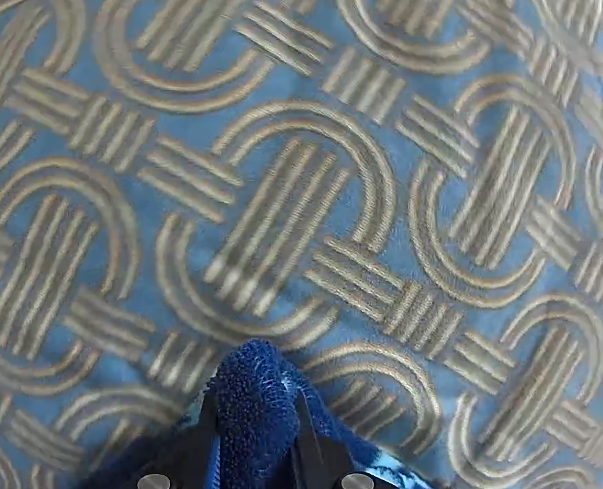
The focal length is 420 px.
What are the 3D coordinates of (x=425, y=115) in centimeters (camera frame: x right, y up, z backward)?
(3.6, 3.8, -11.6)

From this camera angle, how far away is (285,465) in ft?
0.296

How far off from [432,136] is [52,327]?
0.121 meters

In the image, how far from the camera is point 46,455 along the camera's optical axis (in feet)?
0.342

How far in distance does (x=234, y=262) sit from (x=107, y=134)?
0.050m

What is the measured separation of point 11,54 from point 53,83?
2.0cm

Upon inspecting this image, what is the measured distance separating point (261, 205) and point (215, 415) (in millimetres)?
54

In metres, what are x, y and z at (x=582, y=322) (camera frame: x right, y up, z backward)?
(0.099, -0.024, -0.122)

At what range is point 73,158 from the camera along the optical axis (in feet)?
0.335

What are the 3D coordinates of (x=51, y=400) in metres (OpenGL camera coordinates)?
(-0.074, -0.046, -0.104)

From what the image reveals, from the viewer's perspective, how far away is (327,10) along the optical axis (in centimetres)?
11.2

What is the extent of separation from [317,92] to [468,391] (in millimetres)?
99

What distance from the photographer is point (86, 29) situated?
0.333 feet

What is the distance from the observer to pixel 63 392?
0.343 feet

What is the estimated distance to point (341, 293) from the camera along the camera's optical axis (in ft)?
0.372

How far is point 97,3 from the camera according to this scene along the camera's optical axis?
0.102 m

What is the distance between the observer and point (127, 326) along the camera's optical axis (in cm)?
10.7

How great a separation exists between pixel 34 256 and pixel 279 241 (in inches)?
2.71
